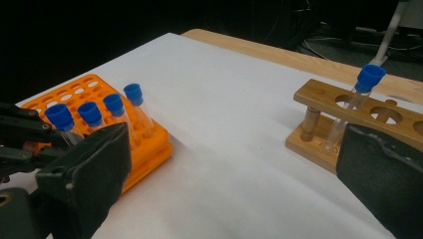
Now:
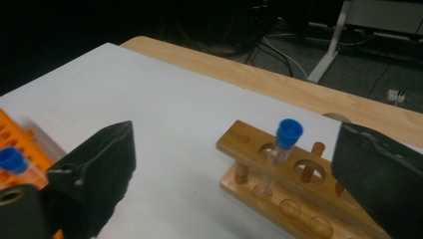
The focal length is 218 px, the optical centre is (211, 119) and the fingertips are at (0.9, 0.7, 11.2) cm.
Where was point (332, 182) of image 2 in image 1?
[410, 123]
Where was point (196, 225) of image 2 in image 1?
[264, 173]
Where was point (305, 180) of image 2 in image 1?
[382, 122]
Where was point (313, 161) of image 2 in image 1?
[389, 108]
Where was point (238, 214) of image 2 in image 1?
[303, 168]
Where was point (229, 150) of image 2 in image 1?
[307, 98]
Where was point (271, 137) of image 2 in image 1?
[345, 91]
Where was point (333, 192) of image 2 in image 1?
[411, 129]
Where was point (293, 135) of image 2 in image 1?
[377, 75]
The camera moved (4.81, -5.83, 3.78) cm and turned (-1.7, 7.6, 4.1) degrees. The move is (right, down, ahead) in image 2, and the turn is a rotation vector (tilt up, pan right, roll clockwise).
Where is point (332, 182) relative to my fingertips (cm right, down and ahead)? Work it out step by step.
Same point in image 1: (410, 123)
Lens distortion: small
With the camera's turn undone = (410, 123) rotated by (1.7, -7.6, -4.1) degrees = (362, 105)
Shift in y = 105 - 182 = -77 px
Pixels from centre = 105 - 119 = -14 px
Depth = (focal length · move down - pixels from centre · move ahead) / shift = (218 · (-5.83) - (-14) · 3.78) / (-77) = (-1270.94 - (-52.92)) / (-77) = -1218.02 / (-77) = 15.8 cm
Right of the camera ≈ 8.9 cm
Down from the camera ≈ 4.7 cm
From the fingertips = (right, down, depth) - fingertips = (8.9, 4.7, 15.8) - (0.9, 0.7, 11.2) = (8.0, 4.0, 4.6) cm
Would the fingertips close on that exact spot? no
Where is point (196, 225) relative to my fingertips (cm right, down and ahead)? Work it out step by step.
Same point in image 1: (264, 173)
Lens distortion: small
With the camera's turn undone = (264, 173) rotated by (1.7, -7.6, -4.1) degrees = (237, 162)
Shift in y = 162 - 225 = -63 px
Pixels from centre = 162 - 119 = 43 px
Depth = (focal length · move down - pixels from centre · move ahead) / shift = (218 · (-5.83) - 43 · 3.78) / (-63) = (-1270.94 - 162.54) / (-63) = -1433.48 / (-63) = 22.8 cm
Right of the camera ≈ -1.6 cm
Down from the camera ≈ 11.2 cm
From the fingertips = (right, down, depth) - fingertips = (-1.6, 11.2, 22.8) - (0.9, 0.7, 11.2) = (-2.5, 10.5, 11.6) cm
Would the fingertips close on that exact spot? no
